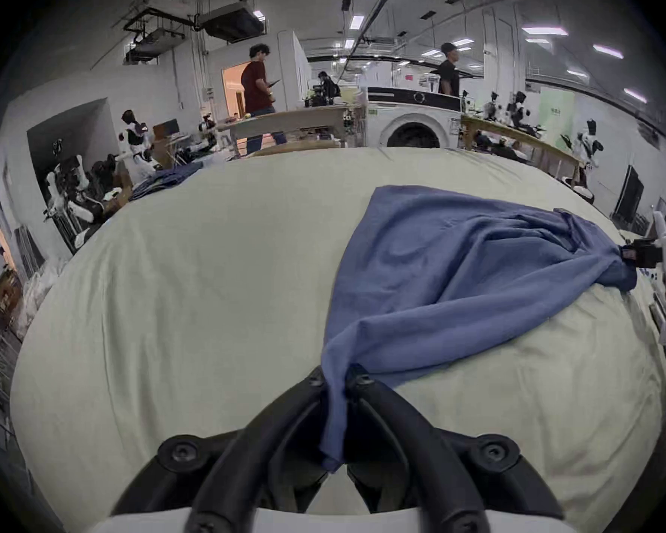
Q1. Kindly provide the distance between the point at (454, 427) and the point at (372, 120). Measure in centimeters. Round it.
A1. Roughly 127cm.

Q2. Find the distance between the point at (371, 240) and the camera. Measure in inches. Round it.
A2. The point at (371, 240) sits about 9in away.

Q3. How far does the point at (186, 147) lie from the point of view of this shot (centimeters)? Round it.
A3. Close to 260cm.

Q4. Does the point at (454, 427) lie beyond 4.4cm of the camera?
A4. yes

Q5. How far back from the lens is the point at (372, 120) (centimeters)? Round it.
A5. Roughly 98cm.

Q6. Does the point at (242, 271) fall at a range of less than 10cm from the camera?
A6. no

